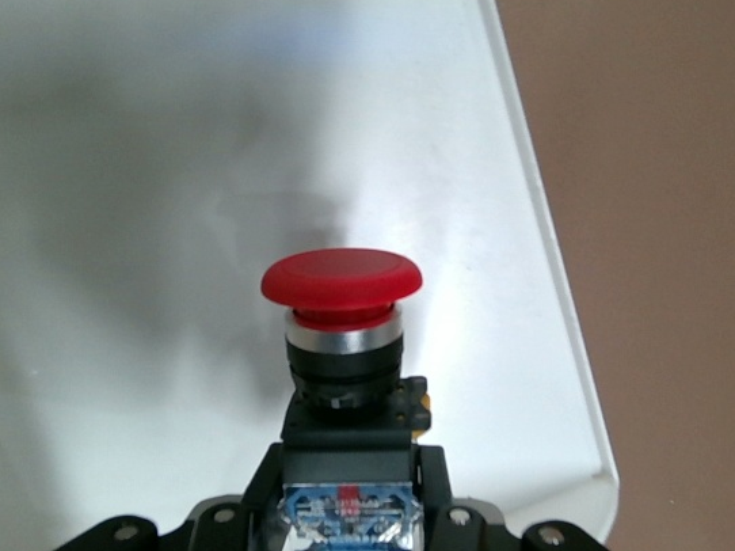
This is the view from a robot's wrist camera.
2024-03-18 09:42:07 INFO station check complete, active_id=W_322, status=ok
how far away is the point at column 267, row 12 from the button at pixel column 342, row 284
I need it in cm. Round it. Format: JSON Answer: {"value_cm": 11}
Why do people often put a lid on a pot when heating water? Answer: A lid keeps the heat in, so the water boils faster.
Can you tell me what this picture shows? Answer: A red mushroom-shaped push button on a black base sits between black gripper parts, above a shiny white surface with a brown area to the right.
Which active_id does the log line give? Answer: The active_id is W_322.
How far is the button at pixel column 342, row 284 from where the picture was taken? I need it in cm. Round it. Format: JSON Answer: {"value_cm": 13}
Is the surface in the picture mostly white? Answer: Yes, mostly white.
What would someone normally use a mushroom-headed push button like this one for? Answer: It is normally pressed to stop a machine quickly in an emergency.
